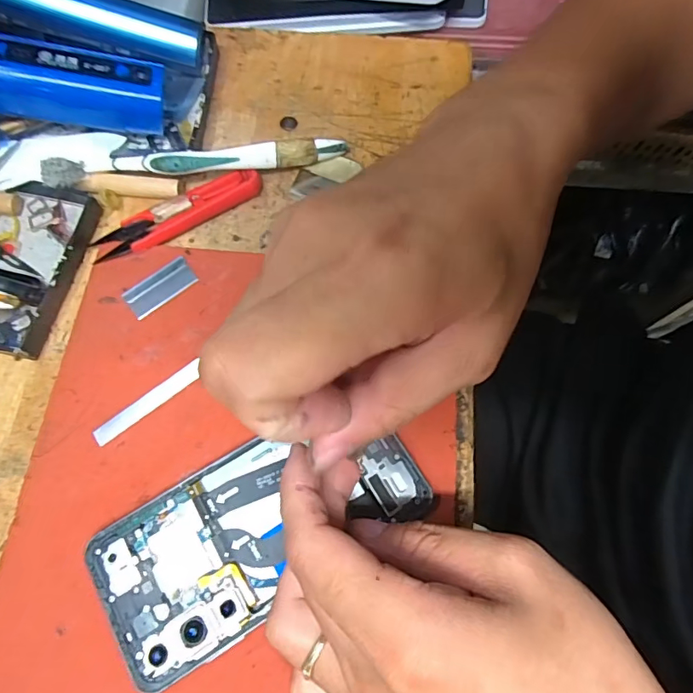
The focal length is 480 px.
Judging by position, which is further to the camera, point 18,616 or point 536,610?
point 18,616

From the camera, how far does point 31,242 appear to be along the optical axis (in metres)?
0.27

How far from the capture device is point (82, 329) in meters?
0.25

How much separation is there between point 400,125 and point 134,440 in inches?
9.66

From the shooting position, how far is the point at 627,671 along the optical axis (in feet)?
0.47

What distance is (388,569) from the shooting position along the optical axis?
0.495 ft

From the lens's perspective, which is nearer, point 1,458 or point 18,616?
point 18,616

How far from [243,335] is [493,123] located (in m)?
0.12

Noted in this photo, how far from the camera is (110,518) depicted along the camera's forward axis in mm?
221

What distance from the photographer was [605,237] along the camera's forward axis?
2.369 feet

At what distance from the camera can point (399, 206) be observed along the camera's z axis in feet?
0.43

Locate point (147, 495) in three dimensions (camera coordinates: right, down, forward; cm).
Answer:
(-9.3, 7.0, 22.4)

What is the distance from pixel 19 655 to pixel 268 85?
0.34m

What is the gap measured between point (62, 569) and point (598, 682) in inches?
8.45

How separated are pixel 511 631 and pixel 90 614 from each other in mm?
176

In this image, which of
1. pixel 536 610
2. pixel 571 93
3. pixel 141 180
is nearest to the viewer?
pixel 536 610

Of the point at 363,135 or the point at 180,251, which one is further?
the point at 363,135

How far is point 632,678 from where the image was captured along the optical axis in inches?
5.64

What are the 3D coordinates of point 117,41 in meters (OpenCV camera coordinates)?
(-0.139, -0.185, 0.289)

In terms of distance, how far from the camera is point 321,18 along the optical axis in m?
0.35

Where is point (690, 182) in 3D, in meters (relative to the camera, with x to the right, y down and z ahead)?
(0.367, -0.175, 0.508)

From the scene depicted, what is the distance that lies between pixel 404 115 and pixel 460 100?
0.467ft

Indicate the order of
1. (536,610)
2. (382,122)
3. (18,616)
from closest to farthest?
(536,610), (18,616), (382,122)
